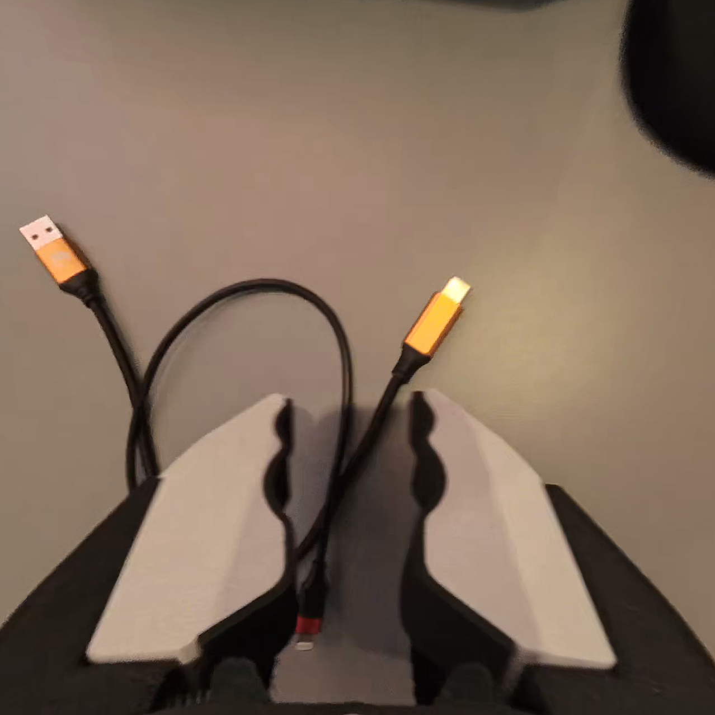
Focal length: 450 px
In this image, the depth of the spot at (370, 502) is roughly 16cm.
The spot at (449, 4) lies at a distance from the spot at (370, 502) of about 17cm.
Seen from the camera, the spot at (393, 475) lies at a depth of 16cm.
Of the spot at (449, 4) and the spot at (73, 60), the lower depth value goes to the spot at (449, 4).
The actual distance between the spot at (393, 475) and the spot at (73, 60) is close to 21cm.
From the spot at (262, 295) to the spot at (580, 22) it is 14cm.
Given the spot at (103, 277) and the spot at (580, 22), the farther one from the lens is the spot at (103, 277).
